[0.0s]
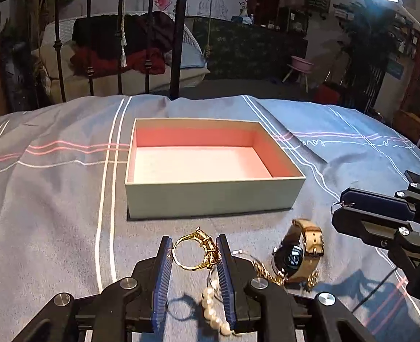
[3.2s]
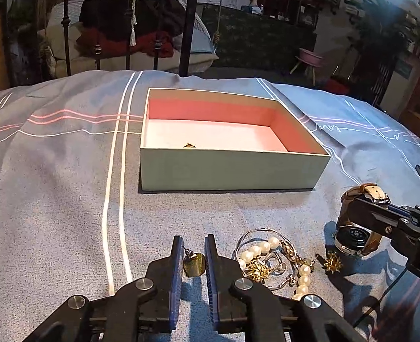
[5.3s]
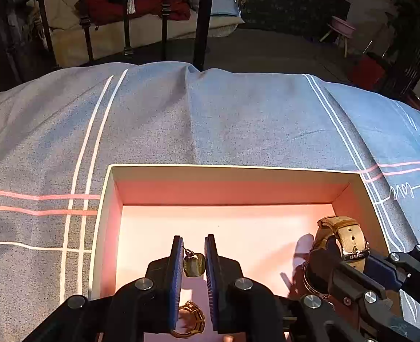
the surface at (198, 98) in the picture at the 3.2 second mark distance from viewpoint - 303 mm
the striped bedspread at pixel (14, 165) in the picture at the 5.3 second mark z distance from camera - 145 mm
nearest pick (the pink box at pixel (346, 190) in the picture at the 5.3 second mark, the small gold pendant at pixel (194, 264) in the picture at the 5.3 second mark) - the small gold pendant
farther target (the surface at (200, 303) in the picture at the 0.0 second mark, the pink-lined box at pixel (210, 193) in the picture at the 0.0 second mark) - the pink-lined box at pixel (210, 193) in the picture at the 0.0 second mark
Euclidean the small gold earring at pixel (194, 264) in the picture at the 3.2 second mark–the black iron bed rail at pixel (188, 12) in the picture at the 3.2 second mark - 880 mm
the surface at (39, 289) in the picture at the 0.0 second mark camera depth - 129 mm
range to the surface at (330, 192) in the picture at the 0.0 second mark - 301 mm
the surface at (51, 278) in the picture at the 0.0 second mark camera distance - 141 mm
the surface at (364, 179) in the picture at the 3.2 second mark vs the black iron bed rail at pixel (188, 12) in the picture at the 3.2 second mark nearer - the surface at (364, 179) in the picture at the 3.2 second mark
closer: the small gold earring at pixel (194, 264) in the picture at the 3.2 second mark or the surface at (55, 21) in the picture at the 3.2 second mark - the small gold earring at pixel (194, 264) in the picture at the 3.2 second mark
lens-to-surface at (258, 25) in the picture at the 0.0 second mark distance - 2538 mm
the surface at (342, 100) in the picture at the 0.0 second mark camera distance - 1783 mm
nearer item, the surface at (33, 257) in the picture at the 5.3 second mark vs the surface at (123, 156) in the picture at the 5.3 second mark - the surface at (33, 257) in the picture at the 5.3 second mark
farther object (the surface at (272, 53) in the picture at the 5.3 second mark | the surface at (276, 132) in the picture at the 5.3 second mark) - the surface at (272, 53) in the picture at the 5.3 second mark
